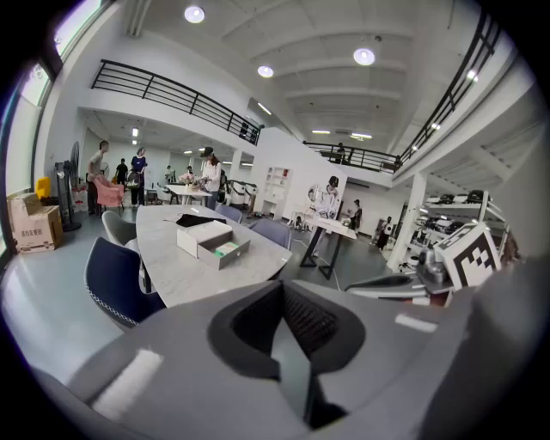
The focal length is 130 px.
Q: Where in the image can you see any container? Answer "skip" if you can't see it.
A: [213, 241]
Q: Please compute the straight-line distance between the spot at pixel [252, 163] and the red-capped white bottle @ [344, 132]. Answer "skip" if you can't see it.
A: skip
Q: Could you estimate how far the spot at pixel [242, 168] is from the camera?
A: 5.23 meters.
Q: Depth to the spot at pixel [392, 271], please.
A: 2.25 meters.
